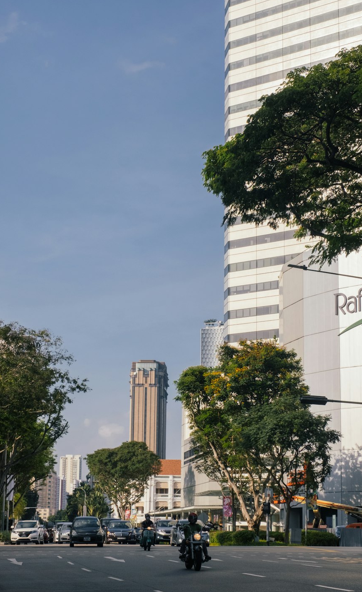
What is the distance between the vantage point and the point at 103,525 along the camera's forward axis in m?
46.8

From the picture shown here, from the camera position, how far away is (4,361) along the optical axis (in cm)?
4221

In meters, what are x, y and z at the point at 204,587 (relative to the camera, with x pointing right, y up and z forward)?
(0.46, -5.75, 15.04)

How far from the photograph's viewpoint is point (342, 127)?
71.1 ft

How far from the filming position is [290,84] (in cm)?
2138

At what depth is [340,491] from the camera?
60.9 m

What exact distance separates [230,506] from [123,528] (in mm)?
17127

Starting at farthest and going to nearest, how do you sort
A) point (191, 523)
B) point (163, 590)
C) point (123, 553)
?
point (123, 553)
point (191, 523)
point (163, 590)

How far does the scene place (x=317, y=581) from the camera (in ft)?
52.9

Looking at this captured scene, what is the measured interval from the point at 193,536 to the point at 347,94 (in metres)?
12.4

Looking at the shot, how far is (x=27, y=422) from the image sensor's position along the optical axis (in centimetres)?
4608

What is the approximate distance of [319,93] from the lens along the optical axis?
20460mm

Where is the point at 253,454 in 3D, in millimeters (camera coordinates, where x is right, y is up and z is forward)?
(4570, -9918, 47821)

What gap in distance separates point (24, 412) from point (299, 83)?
1079 inches

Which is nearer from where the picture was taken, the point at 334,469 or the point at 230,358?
the point at 230,358

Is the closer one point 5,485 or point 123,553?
point 123,553

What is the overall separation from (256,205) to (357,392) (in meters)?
41.4

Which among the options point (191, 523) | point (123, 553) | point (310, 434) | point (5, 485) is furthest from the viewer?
point (5, 485)

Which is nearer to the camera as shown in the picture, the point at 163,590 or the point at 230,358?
the point at 163,590

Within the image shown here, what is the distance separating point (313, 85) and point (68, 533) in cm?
4015

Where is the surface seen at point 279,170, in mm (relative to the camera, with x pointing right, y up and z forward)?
(2911, 3697, 22588)

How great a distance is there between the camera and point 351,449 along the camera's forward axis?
60645 mm

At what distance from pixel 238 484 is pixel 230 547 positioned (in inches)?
828
